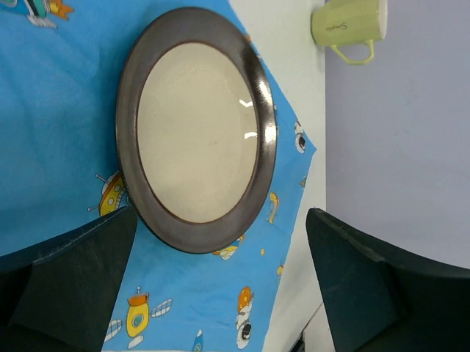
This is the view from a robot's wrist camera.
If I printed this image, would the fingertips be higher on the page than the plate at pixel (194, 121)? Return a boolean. False.
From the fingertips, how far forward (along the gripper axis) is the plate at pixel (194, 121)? Approx. 13.7 centimetres.
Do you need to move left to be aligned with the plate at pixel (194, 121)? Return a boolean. True
